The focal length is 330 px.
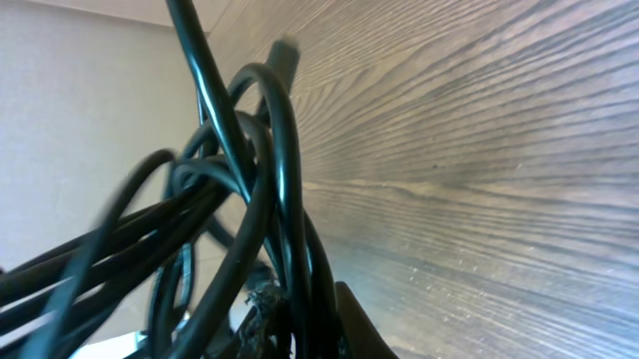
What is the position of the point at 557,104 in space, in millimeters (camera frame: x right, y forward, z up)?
(148, 197, 45)

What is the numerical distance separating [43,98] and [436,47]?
84.8 centimetres

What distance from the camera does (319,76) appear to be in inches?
16.42

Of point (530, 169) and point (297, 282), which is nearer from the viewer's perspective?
point (297, 282)

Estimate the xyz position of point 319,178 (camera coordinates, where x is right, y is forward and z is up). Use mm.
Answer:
(4, 440, 0)

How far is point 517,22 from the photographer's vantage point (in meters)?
0.21

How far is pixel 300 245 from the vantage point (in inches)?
3.34

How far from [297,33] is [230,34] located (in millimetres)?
311

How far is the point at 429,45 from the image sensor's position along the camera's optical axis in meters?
0.27

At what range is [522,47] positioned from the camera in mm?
211

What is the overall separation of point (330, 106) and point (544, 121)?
241 millimetres

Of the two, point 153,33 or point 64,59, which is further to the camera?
point 153,33

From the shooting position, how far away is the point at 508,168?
22.6 cm

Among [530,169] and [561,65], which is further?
[530,169]

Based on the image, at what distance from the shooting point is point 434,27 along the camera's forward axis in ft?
0.87

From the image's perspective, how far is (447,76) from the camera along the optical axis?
260mm

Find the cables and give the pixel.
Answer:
[266, 159]

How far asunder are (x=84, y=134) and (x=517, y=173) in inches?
34.64
